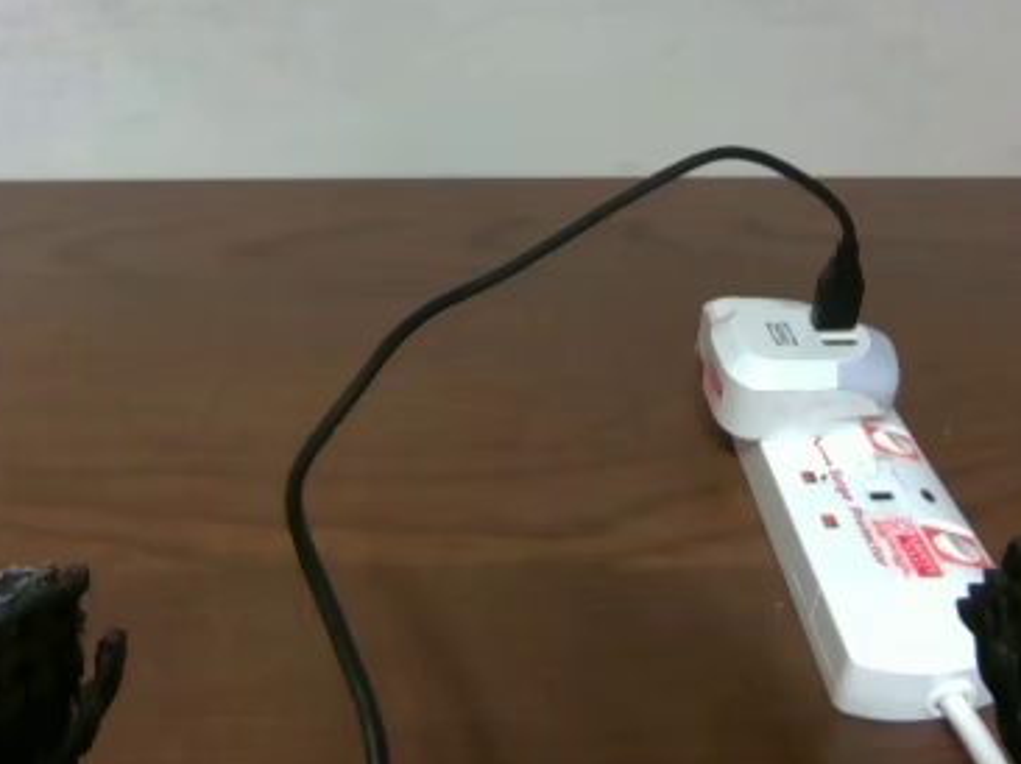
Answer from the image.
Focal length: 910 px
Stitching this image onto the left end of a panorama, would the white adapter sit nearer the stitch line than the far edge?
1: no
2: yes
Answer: 2: yes
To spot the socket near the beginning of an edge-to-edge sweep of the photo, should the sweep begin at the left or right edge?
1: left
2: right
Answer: 2: right
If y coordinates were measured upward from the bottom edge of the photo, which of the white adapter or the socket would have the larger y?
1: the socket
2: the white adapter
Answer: 2: the white adapter
